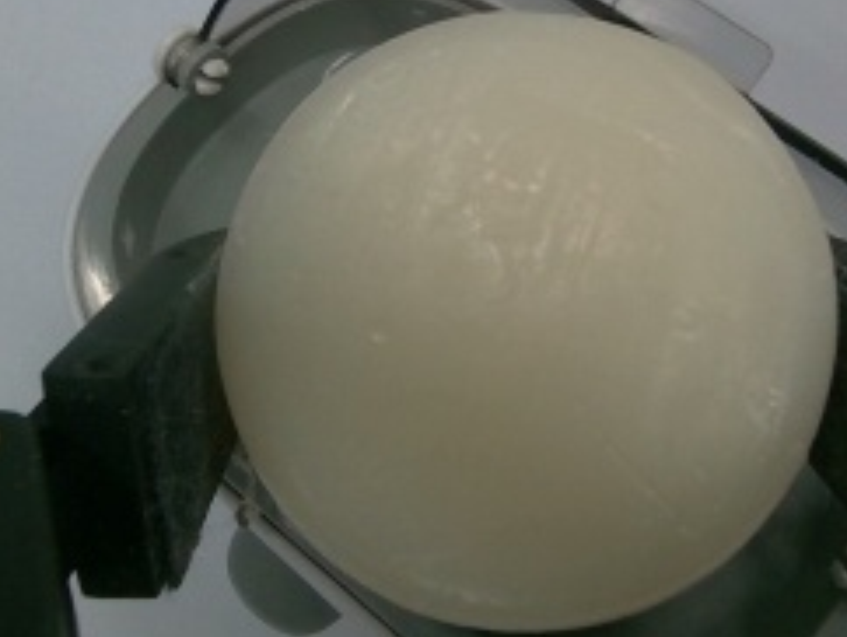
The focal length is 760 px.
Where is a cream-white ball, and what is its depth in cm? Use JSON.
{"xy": [523, 320], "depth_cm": 7.0}
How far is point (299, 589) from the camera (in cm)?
14.8
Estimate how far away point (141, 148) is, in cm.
11.7
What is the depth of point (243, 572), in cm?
15.0
